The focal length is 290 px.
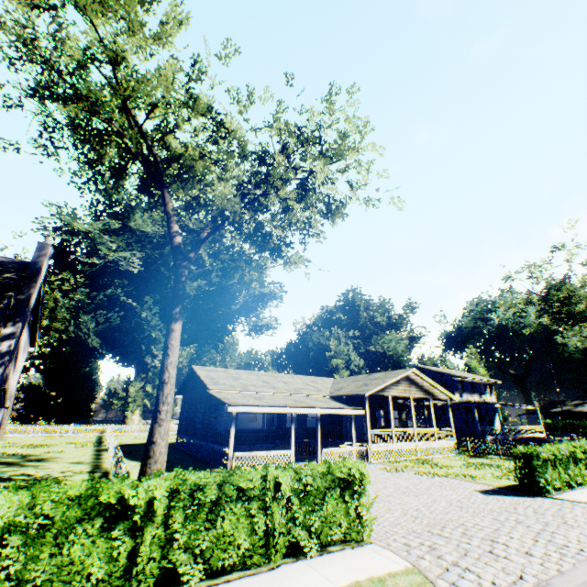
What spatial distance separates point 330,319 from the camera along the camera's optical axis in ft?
215

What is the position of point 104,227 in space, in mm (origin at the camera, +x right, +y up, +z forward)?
(-24159, 8365, 37438)

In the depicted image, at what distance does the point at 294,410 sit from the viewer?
18.5 m

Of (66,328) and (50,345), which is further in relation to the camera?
(50,345)

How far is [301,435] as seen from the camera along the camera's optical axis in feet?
77.3

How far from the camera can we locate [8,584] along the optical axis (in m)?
4.32

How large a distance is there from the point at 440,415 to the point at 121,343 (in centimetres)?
4407

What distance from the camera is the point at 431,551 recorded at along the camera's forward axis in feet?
23.0

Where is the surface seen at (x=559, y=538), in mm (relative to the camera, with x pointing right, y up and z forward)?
(7145, -6580, 7871)

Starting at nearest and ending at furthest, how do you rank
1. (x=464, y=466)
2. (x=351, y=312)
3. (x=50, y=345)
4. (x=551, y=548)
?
(x=551, y=548), (x=464, y=466), (x=50, y=345), (x=351, y=312)

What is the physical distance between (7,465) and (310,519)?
19.8 metres

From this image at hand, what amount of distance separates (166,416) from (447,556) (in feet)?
27.2

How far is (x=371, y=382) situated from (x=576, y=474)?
12351mm

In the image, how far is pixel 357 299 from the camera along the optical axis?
211 ft

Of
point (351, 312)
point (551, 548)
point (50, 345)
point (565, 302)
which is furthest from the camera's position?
point (351, 312)

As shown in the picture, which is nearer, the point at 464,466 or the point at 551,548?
the point at 551,548

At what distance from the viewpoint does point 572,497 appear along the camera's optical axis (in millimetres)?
11922

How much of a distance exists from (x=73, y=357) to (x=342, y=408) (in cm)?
5056

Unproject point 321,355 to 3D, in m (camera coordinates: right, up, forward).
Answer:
(5.63, -12.47, 59.09)

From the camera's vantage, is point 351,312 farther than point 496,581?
Yes

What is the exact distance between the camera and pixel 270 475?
21.9 feet

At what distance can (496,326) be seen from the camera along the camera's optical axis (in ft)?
262

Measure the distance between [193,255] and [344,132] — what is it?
11.6m
